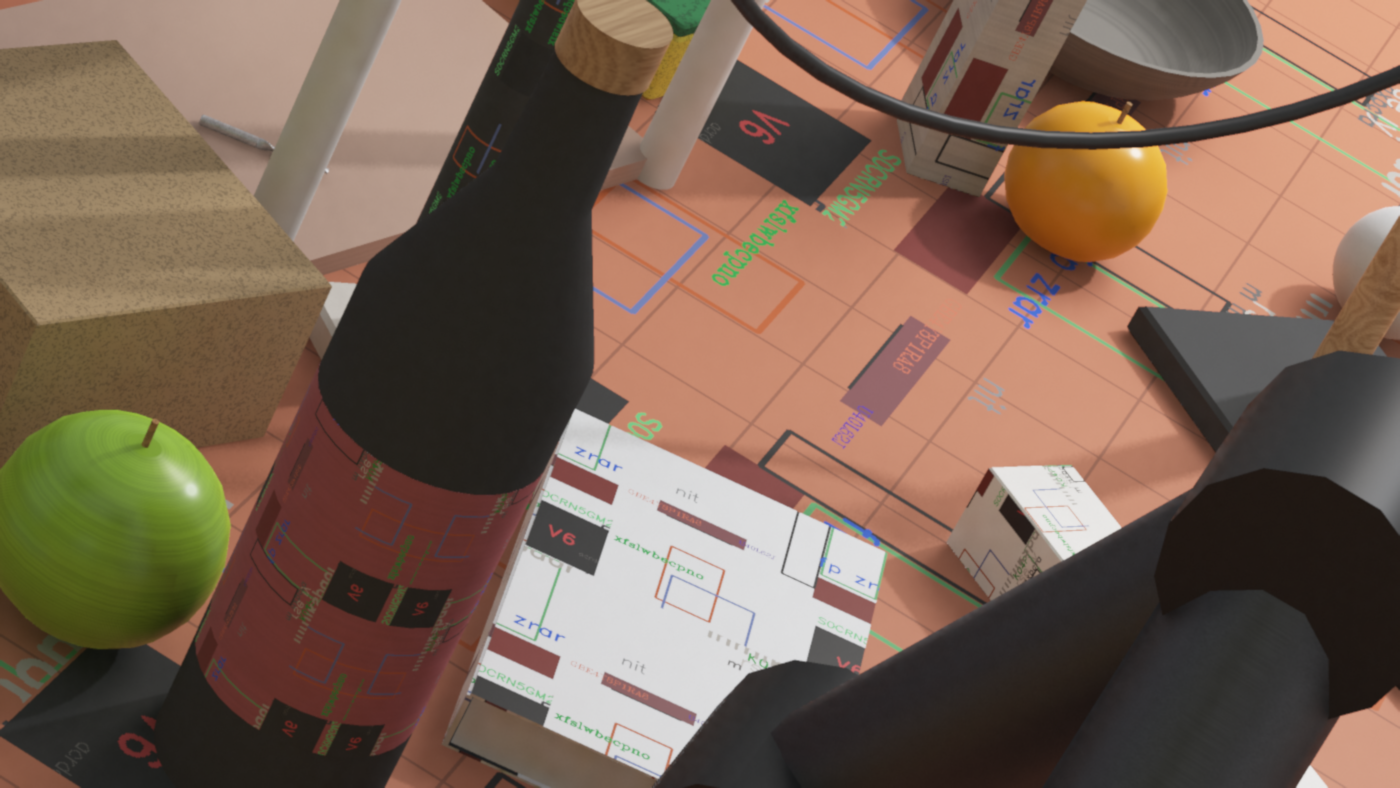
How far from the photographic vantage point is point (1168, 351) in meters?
1.899

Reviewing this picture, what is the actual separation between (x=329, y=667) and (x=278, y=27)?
0.477 meters

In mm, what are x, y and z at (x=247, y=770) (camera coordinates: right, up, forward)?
(-141, -118, 1425)

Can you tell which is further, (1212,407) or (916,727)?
(1212,407)

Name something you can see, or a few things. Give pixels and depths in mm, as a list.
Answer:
- book [647, 612]: 1578 mm

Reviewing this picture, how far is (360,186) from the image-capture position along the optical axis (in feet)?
5.728

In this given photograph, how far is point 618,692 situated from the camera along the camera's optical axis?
1535 mm

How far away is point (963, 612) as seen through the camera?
1.705 metres

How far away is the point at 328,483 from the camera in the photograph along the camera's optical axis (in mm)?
1372

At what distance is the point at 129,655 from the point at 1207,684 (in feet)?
1.325

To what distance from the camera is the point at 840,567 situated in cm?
164.9

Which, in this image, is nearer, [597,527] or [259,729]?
[259,729]

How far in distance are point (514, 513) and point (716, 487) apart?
27.8cm

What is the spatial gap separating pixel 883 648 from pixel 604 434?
12.9cm

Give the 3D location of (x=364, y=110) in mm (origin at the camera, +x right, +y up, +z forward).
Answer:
(-132, 111, 1791)

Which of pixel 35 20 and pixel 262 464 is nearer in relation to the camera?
pixel 262 464

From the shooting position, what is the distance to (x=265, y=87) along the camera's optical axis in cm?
177.4

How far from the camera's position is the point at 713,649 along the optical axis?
157.7cm
